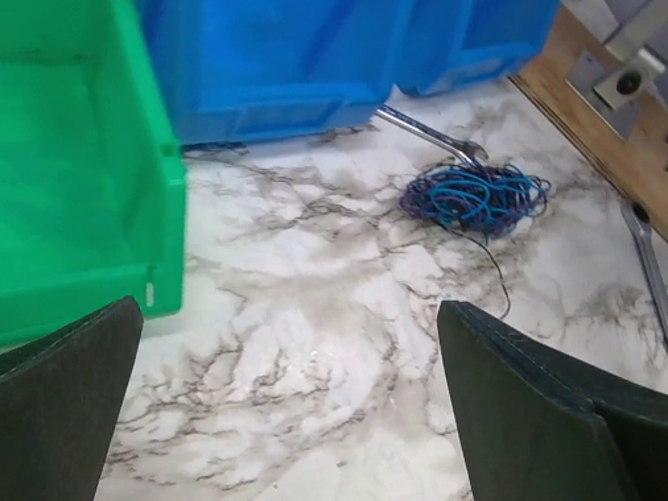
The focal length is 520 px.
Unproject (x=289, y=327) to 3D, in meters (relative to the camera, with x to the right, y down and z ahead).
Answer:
(-0.026, 0.045, 0.300)

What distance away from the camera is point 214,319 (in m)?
0.28

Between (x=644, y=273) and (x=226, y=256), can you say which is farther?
(x=644, y=273)

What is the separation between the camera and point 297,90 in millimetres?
305

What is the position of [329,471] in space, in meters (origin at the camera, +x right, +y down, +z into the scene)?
(-0.003, 0.118, 0.275)

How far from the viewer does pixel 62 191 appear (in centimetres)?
26.3

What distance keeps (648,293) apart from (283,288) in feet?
1.28

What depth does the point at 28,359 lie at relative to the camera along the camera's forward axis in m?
0.09

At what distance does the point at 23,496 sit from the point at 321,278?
0.24 metres

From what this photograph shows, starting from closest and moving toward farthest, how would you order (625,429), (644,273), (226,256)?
(625,429) < (226,256) < (644,273)

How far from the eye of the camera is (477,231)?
16.43 inches

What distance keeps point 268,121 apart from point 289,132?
21 millimetres

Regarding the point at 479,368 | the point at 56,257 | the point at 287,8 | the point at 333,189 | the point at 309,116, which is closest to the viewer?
the point at 479,368

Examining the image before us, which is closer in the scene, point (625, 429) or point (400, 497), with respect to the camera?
point (625, 429)

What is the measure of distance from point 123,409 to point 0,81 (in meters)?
0.19

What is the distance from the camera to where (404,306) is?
0.35 meters

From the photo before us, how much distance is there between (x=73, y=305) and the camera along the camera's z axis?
21.1cm

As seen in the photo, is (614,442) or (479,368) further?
(479,368)

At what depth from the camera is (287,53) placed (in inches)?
15.40

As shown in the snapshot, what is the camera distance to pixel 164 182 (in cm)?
21.0

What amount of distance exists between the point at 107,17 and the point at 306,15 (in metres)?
0.17

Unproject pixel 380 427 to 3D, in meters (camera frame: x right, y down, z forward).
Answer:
(0.027, 0.103, 0.302)

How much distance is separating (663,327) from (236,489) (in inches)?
17.11
